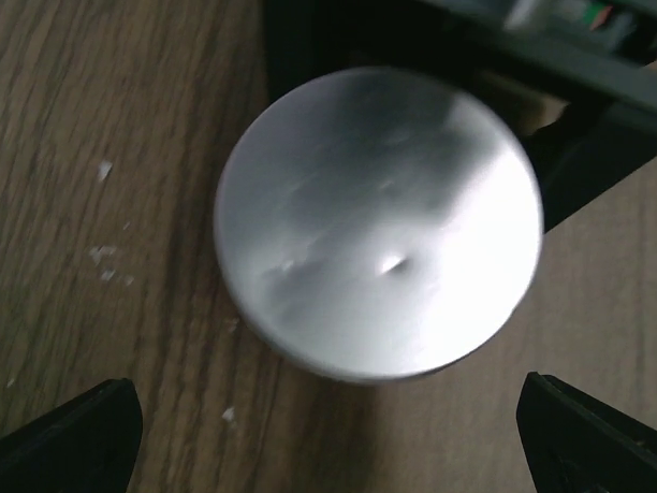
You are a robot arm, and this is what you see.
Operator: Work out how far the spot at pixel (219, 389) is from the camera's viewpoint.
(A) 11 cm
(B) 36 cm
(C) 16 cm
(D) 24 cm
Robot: C
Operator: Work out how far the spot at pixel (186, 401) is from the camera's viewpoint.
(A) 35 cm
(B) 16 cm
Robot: B
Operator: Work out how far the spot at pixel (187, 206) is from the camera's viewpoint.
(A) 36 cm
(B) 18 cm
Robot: B
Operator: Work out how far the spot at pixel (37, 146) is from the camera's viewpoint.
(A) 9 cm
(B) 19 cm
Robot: B
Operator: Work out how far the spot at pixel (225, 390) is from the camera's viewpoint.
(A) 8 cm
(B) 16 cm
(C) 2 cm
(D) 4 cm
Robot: B
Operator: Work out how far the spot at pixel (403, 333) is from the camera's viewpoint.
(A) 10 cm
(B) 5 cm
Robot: A
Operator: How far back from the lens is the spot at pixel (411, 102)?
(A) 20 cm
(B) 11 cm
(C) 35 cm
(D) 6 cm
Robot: B
